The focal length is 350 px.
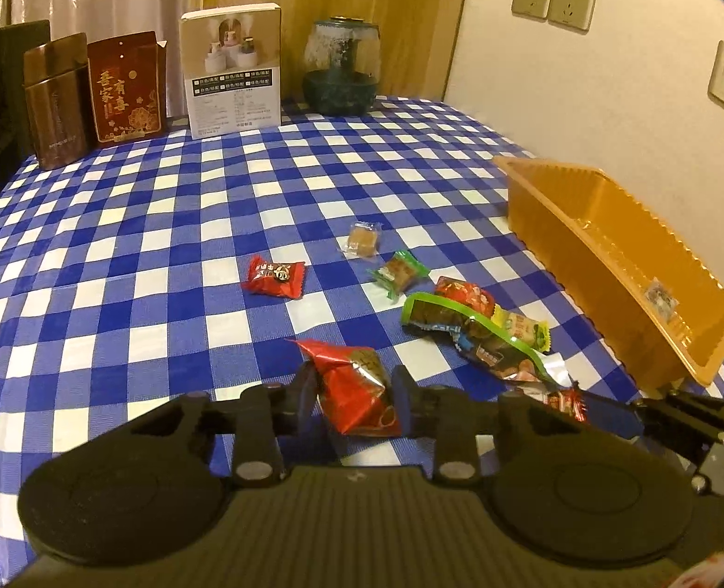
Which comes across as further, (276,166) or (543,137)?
(543,137)

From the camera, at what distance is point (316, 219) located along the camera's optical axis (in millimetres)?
301

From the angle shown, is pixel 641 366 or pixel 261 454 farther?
pixel 641 366

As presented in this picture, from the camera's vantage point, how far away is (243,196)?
31.9cm

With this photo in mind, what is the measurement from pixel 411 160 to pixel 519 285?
0.23 meters

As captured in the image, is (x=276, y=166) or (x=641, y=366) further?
(x=276, y=166)

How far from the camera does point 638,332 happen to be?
0.19m

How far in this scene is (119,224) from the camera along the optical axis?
266mm

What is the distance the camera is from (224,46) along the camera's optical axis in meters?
0.34

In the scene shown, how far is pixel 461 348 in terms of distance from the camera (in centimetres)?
20.3

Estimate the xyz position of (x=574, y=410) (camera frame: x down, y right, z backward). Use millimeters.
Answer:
(68, 123, -165)

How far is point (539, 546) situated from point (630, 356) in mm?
246

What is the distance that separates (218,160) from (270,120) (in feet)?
0.42

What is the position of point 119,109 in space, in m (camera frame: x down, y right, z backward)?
(-0.264, -0.347, -0.352)

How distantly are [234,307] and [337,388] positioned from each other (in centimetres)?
11.7

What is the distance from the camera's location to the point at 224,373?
0.19 metres

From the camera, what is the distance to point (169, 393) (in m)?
0.17

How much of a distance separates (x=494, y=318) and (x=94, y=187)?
0.45 m

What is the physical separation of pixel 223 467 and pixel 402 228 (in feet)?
0.79

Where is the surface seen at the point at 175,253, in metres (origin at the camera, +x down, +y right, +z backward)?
(-0.032, -0.151, -0.250)

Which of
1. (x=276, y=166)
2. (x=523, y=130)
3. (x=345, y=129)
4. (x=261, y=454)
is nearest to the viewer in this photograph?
(x=261, y=454)

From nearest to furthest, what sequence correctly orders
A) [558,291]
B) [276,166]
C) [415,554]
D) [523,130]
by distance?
[415,554]
[558,291]
[276,166]
[523,130]

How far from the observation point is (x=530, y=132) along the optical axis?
51.5 centimetres
